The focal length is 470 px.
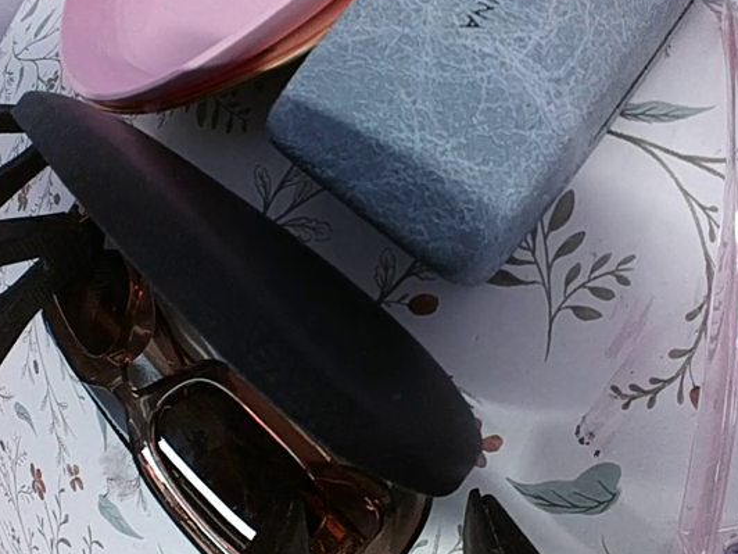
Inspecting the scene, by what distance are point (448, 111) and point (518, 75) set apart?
16 millimetres

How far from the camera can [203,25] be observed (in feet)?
0.50

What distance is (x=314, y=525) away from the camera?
0.09 metres

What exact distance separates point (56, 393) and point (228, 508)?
0.15 meters

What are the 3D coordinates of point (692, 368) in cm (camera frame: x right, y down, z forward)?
(7.7, 2.2, 9.3)

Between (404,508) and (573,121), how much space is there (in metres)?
0.09

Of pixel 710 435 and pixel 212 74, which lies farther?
pixel 212 74

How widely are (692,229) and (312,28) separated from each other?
0.11 metres

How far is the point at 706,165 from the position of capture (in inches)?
3.78

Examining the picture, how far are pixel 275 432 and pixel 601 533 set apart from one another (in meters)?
0.08

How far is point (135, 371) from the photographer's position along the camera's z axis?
0.381 ft

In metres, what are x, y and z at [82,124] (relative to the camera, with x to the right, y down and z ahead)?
(-0.057, -0.030, 0.079)

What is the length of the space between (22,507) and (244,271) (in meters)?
0.27

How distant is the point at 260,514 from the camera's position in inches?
3.74

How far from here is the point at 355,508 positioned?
0.09 metres

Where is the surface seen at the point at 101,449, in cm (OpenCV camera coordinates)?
(-11.5, 7.4, 17.2)

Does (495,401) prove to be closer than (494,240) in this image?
No

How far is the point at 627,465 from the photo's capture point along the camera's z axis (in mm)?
97

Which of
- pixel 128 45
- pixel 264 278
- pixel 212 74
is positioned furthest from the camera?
pixel 128 45

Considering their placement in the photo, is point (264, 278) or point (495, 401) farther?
point (495, 401)

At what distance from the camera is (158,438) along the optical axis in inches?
4.17

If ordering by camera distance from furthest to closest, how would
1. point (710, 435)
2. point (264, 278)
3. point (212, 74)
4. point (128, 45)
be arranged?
point (128, 45) > point (212, 74) > point (710, 435) > point (264, 278)

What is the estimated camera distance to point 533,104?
0.08 meters
